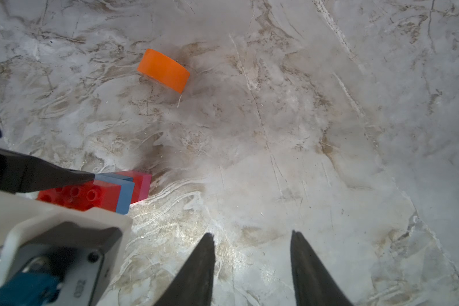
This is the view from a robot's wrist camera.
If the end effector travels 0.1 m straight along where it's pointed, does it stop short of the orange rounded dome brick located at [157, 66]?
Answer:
Yes.
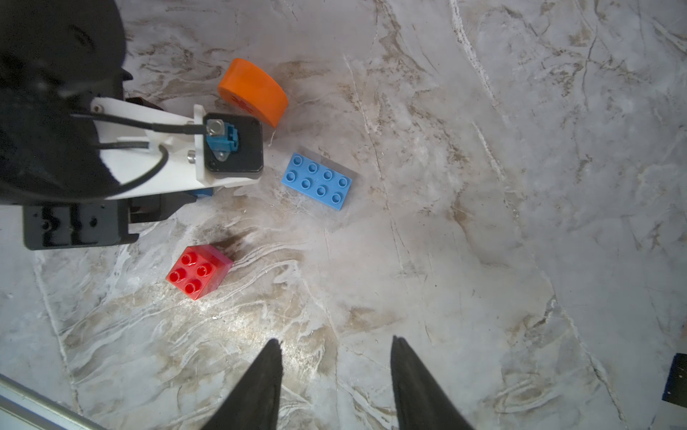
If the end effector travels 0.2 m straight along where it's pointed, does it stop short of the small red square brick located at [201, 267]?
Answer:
No.
